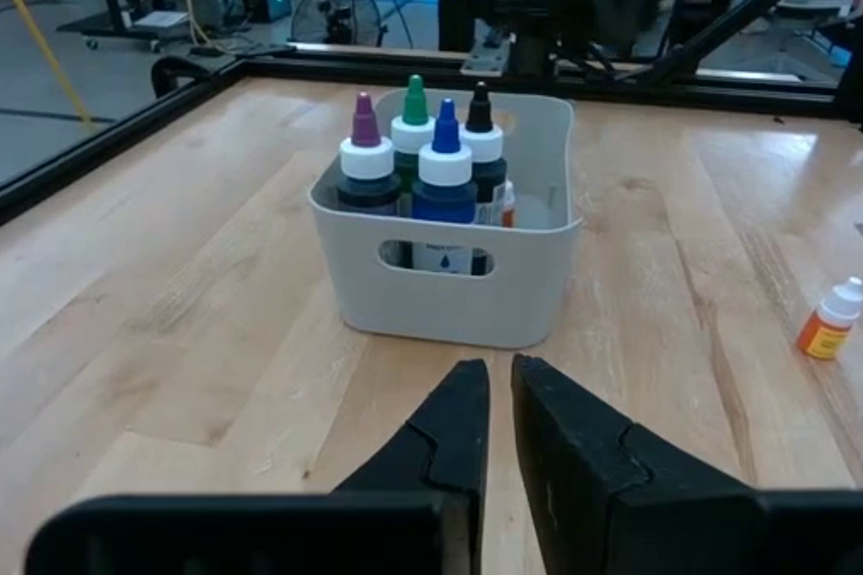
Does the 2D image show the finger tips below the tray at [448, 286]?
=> yes
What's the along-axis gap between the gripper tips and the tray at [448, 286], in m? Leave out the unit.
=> 0.17
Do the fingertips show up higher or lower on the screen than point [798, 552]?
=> higher
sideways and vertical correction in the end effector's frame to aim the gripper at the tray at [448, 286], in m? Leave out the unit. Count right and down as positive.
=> (-0.01, 0.05)
